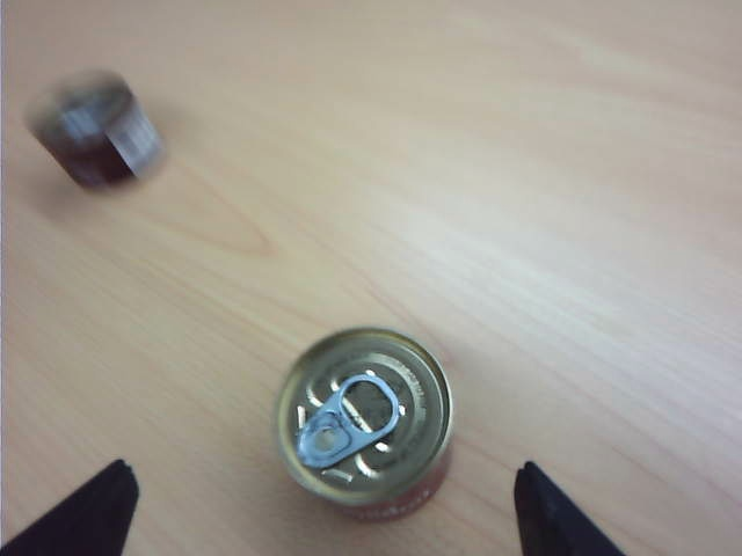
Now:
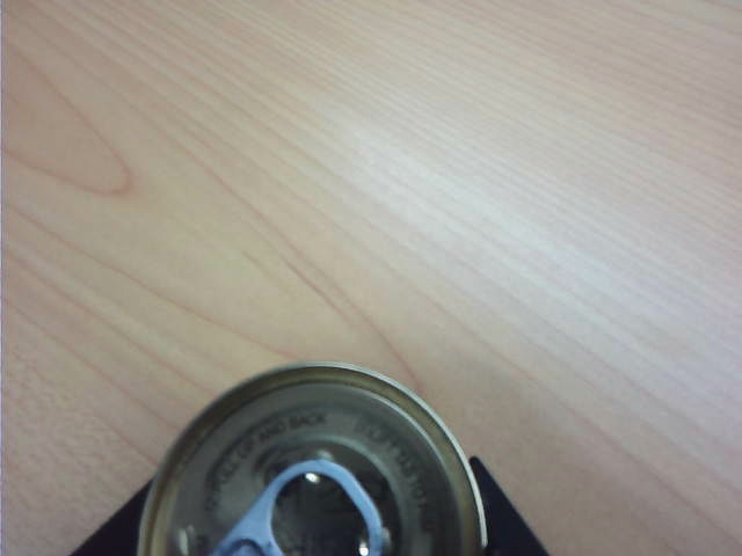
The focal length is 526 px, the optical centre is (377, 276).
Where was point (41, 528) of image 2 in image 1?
[226, 442]
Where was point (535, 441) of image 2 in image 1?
[525, 388]
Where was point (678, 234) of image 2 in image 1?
[622, 262]
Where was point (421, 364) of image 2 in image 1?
[452, 345]
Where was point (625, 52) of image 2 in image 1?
[586, 150]
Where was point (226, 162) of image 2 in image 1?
[326, 233]
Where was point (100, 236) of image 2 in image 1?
[252, 280]
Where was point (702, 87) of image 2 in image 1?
[640, 168]
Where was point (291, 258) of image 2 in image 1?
[368, 287]
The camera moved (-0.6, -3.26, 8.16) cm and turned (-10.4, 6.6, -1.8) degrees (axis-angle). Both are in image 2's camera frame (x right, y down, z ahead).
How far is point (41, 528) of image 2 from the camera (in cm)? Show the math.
Match in image 1: (226, 442)
Lens distortion: small
Without the rotation = (226, 442) rotated by (10.4, -6.6, 1.8) degrees = (161, 340)
Disparity in y = 340 - 528 = -188 px
Pixels from centre = 340 - 276 = 64 px
Depth = (focal length · move down - pixels from centre · move ahead) / disparity = (526 · (-3.26) - 64 · 8.16) / (-188) = (-1714.76 - 522.24) / (-188) = -2237 / (-188) = 11.9 cm
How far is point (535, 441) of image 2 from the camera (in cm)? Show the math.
Match in image 1: (525, 388)
Lens distortion: small
Without the rotation = (525, 388) rotated by (10.4, -6.6, 1.8) degrees = (457, 293)
Disparity in y = 293 - 441 = -148 px
Pixels from centre = 293 - 276 = 17 px
Depth = (focal length · move down - pixels from centre · move ahead) / disparity = (526 · (-3.26) - 17 · 8.16) / (-148) = (-1714.76 - 138.72) / (-148) = -1853.48 / (-148) = 12.5 cm
